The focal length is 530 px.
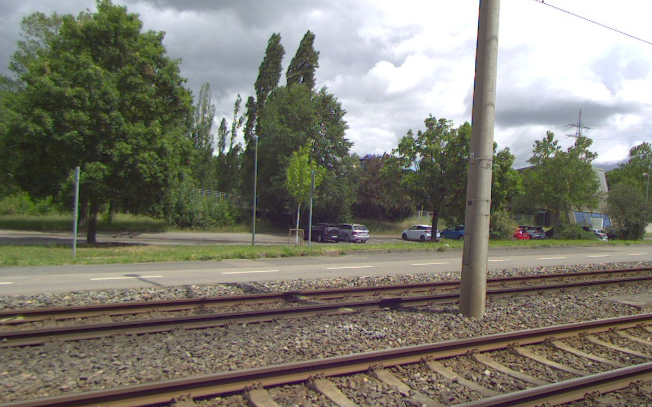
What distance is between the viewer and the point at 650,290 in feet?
31.6

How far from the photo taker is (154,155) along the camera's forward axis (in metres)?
24.0

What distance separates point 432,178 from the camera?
29449 millimetres

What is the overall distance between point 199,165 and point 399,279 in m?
52.9

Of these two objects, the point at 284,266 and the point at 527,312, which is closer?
the point at 527,312

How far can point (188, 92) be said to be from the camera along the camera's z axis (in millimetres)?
27793

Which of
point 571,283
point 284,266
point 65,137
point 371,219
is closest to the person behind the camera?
point 571,283

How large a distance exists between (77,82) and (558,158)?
46.6m

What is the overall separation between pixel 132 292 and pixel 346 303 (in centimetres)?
341

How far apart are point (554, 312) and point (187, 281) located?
692 cm

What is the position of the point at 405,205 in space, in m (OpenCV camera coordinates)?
(8.17, 0.22, 53.48)

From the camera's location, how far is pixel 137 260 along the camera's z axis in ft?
54.6

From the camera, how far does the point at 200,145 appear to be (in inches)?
2590

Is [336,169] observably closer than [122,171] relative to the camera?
No

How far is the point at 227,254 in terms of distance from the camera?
60.0 feet

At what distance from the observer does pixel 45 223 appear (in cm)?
3676

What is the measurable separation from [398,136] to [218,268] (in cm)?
2079

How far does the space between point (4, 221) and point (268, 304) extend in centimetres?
3366

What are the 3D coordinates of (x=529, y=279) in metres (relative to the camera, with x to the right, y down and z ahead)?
(4.48, 1.61, 11.26)

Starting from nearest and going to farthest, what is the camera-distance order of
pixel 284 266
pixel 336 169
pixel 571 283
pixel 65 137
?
pixel 571 283 → pixel 284 266 → pixel 65 137 → pixel 336 169

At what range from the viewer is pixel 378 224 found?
172ft

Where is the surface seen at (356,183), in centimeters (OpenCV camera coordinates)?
(319, -192, 5364)

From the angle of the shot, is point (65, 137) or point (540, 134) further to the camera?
point (540, 134)
